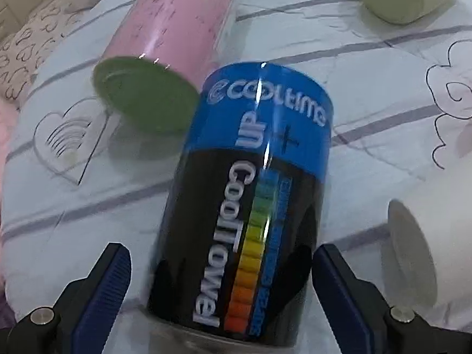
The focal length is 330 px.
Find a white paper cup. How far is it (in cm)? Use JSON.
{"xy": [443, 245], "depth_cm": 9.9}
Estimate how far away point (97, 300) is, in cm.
8.4
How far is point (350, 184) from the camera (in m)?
0.170
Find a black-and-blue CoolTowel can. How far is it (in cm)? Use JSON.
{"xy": [233, 254], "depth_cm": 10.0}
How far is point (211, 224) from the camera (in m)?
0.105
